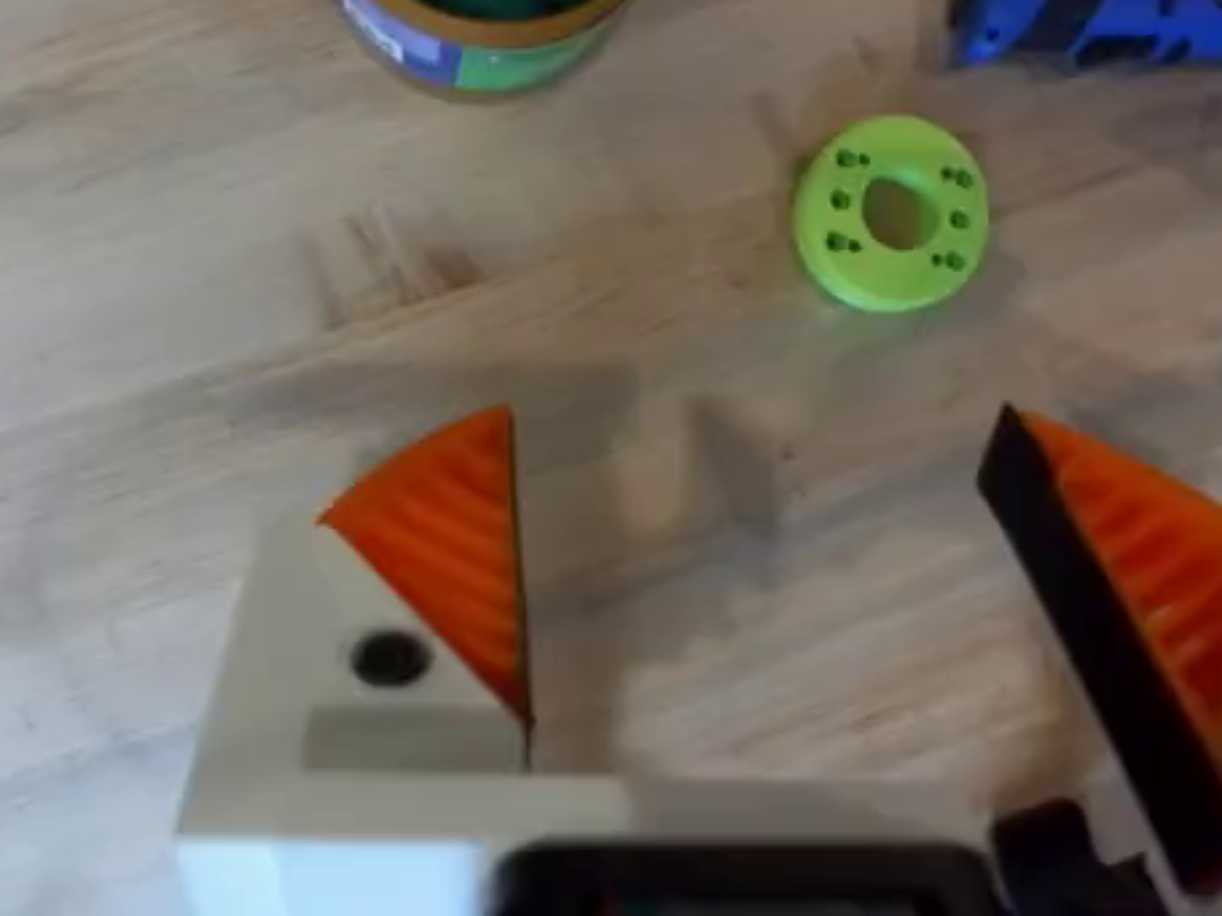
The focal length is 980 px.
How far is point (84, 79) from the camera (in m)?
0.409
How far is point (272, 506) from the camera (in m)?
0.403
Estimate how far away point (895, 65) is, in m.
0.449
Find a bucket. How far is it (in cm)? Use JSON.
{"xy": [463, 55], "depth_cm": 36.7}
